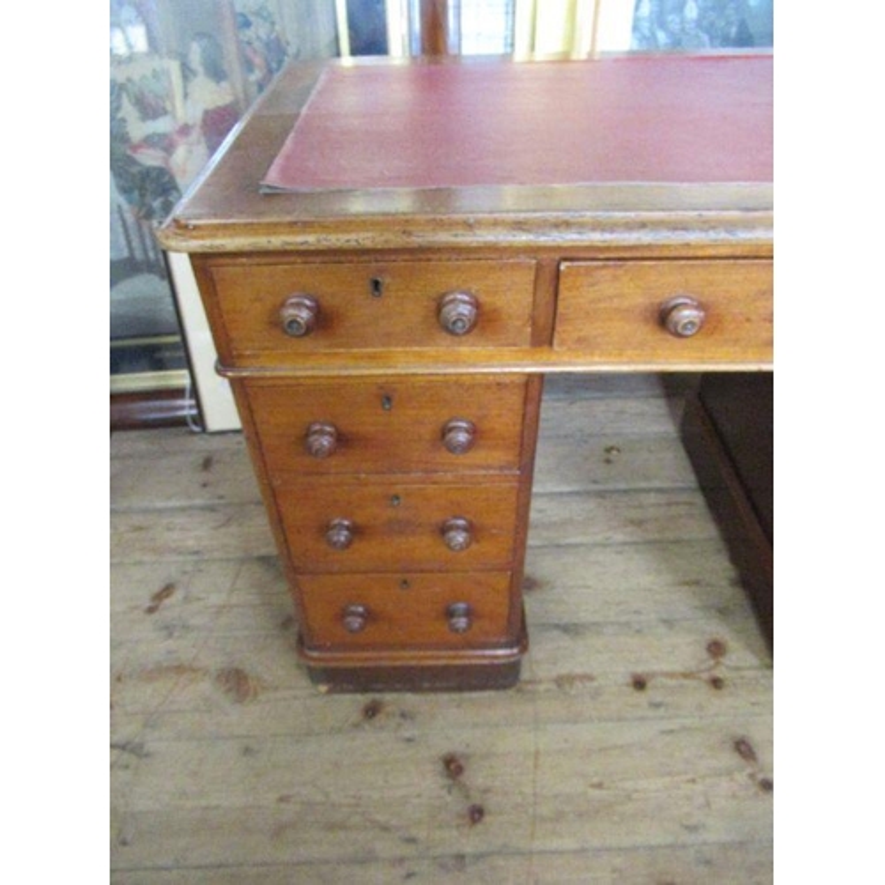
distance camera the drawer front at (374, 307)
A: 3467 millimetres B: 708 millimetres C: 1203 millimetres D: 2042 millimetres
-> C: 1203 millimetres
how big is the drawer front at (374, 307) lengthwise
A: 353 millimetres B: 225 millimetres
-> A: 353 millimetres
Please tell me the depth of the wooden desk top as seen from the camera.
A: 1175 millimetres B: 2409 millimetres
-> A: 1175 millimetres
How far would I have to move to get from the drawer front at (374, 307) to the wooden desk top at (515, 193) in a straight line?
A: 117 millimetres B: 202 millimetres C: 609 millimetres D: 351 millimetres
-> B: 202 millimetres
